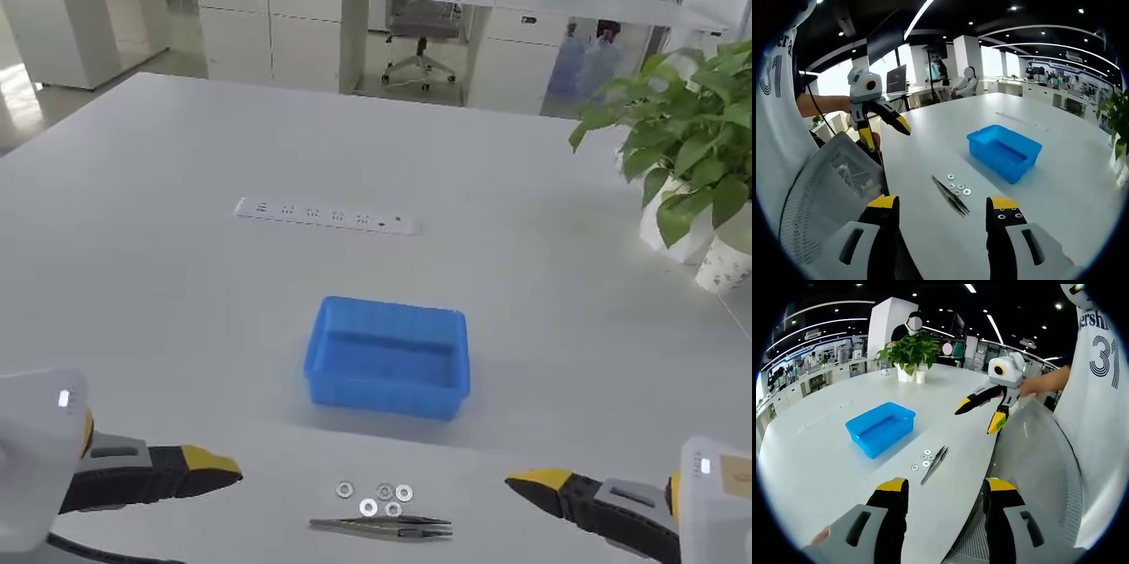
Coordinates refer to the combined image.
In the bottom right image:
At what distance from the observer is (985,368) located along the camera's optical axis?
17.189ft

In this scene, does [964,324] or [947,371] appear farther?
[964,324]

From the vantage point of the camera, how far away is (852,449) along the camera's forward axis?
244 mm

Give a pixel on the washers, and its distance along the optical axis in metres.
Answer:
(923,458), 0.272 metres

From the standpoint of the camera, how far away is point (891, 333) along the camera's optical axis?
88.74 inches

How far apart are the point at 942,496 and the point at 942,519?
4.7 cm

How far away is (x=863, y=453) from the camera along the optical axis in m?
0.245

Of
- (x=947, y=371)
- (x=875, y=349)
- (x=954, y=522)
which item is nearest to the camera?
(x=954, y=522)

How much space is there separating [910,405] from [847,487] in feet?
1.225

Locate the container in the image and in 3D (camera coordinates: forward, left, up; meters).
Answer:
(881, 439), at (0.246, 0.138, -0.031)

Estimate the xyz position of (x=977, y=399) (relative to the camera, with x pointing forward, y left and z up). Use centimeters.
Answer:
(27.1, -7.7, 6.0)

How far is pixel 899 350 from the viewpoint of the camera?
1.897ft

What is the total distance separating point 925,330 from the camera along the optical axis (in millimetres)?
574

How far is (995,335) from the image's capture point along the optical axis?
4.015 m

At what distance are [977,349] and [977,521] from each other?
6343mm

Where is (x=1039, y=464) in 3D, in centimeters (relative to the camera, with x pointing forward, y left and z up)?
(18.8, -19.7, -8.1)

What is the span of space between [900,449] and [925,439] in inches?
2.99

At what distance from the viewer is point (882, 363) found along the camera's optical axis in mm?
2380

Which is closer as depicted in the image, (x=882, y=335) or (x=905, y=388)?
(x=905, y=388)
